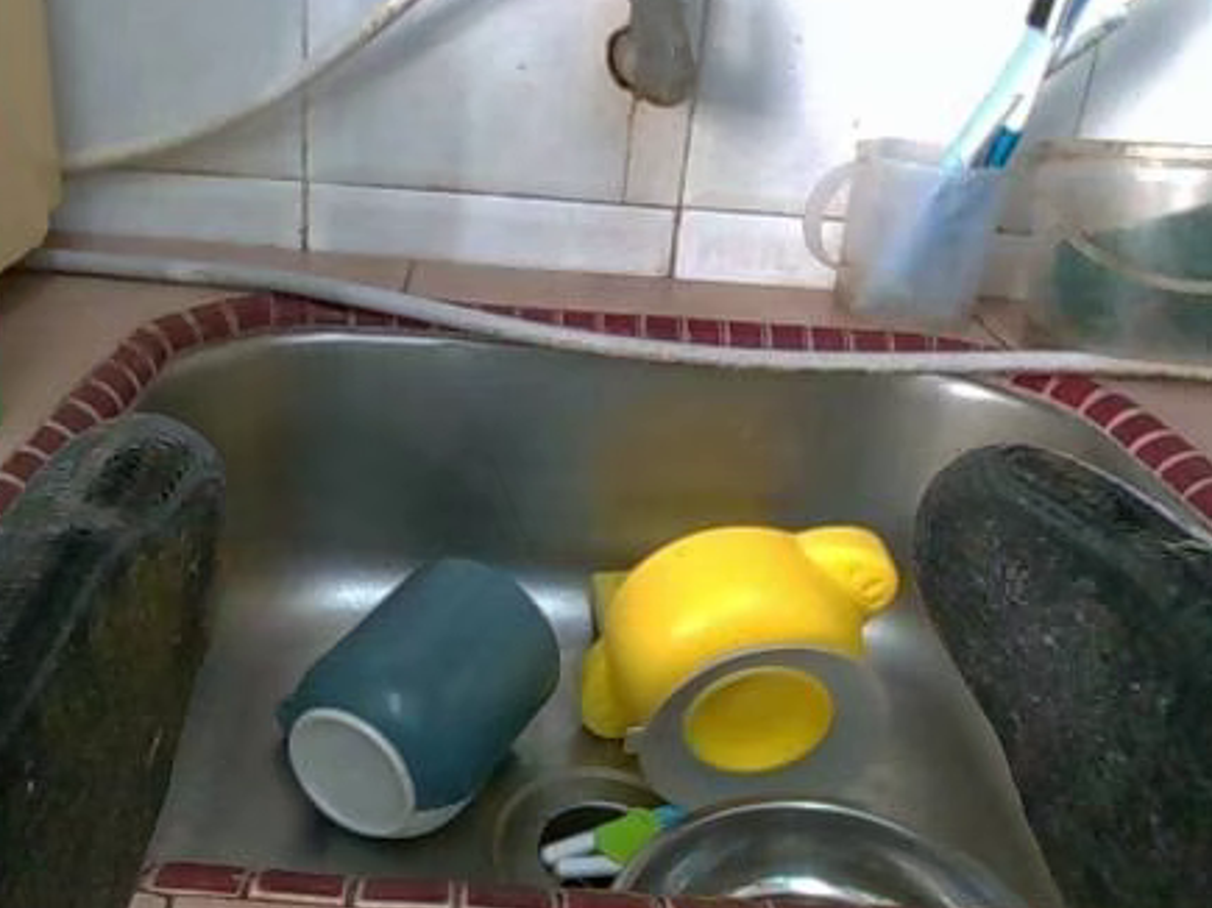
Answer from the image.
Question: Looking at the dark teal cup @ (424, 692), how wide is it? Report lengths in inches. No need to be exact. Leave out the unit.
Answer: 3

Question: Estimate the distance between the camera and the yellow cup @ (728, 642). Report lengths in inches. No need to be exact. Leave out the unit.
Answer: 17

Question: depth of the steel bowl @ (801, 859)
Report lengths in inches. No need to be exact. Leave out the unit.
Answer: 15

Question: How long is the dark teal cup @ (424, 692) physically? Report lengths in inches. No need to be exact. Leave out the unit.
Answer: 5

